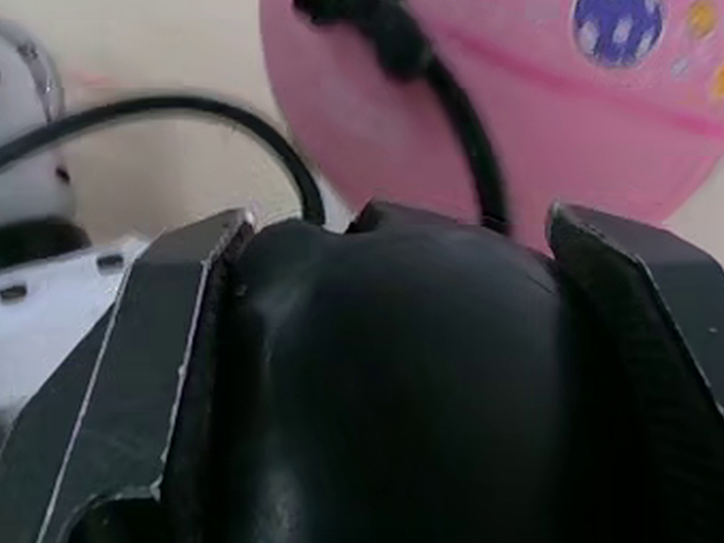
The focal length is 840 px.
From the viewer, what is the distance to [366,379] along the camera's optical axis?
0.230ft

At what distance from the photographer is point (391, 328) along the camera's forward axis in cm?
7.3

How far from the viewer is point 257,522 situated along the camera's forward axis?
67 mm

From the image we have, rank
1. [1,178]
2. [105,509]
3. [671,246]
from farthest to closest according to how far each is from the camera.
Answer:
[1,178] > [671,246] > [105,509]

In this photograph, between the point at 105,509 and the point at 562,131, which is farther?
the point at 562,131

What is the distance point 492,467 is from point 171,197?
267 millimetres

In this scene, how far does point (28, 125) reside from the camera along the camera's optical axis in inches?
8.92

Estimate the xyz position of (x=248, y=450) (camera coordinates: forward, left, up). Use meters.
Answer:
(0.069, 0.009, -0.014)

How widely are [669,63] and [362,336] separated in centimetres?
19.0

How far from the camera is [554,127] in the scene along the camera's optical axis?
9.22 inches

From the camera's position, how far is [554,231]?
0.306 feet

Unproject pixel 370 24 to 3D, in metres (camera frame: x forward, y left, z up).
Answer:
(0.206, -0.003, 0.062)

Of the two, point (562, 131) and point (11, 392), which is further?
point (562, 131)

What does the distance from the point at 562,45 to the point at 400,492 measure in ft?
0.599

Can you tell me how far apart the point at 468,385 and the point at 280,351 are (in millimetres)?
16

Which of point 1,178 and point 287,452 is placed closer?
point 287,452

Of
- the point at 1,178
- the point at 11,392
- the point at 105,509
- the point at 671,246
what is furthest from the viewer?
the point at 1,178

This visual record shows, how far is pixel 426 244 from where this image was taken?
0.267ft

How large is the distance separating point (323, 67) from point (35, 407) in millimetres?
194

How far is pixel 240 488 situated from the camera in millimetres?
68

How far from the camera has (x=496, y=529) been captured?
0.223ft

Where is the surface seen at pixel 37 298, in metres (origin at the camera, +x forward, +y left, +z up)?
(0.184, 0.072, -0.006)

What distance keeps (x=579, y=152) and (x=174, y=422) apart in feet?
0.652
